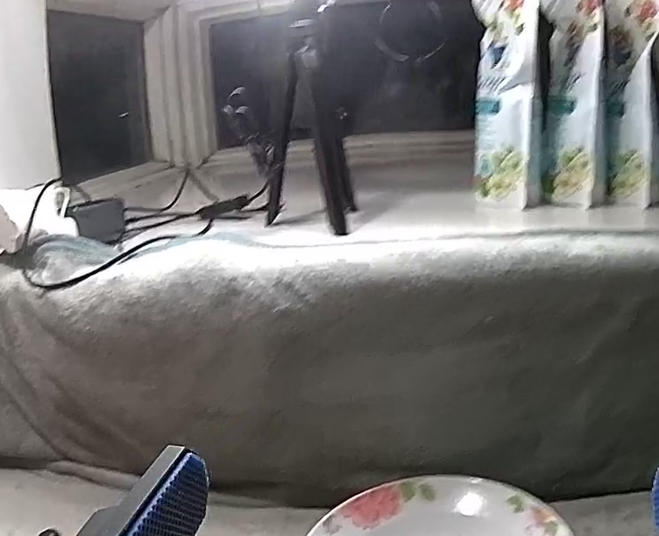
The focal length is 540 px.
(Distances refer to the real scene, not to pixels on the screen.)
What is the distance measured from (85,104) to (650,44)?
2.942 ft

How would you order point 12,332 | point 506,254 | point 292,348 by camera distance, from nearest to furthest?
point 506,254 < point 292,348 < point 12,332

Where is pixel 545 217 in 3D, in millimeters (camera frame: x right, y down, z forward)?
(186, -45, 442)

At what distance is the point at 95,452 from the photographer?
0.46 meters

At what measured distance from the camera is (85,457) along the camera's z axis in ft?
1.51

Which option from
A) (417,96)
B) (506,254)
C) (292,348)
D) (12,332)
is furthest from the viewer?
(417,96)

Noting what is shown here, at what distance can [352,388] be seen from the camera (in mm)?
358

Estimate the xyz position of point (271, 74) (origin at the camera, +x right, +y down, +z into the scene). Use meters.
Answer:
(-0.138, -0.422, 1.131)

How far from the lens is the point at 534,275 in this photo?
0.32 metres

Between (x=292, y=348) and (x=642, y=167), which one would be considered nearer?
(x=292, y=348)

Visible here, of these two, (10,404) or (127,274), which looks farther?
(10,404)

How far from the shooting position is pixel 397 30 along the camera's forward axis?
3.429ft

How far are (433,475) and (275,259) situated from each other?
0.20 metres

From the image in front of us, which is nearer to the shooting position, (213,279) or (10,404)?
(213,279)

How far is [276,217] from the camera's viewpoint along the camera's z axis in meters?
0.51

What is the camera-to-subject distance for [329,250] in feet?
1.21

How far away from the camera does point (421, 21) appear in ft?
3.37

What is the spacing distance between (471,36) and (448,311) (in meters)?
0.87

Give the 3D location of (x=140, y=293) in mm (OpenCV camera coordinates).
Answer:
(-140, 17, 381)

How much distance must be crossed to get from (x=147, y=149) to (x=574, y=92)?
90.9cm

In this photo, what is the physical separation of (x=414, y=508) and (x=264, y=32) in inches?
40.52

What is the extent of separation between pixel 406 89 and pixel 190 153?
0.48 meters

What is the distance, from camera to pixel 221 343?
366 millimetres
